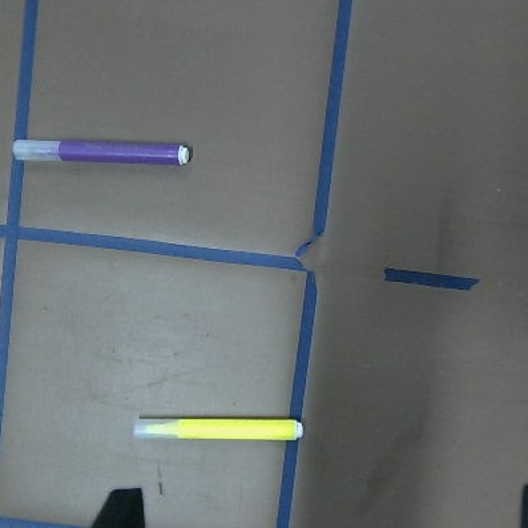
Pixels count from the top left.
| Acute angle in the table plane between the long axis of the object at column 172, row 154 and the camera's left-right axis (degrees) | 2 |
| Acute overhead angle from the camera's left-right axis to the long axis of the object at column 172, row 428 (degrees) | 1 |
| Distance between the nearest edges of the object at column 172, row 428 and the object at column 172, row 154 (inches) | 7.8 |
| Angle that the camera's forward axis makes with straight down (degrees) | 5 |
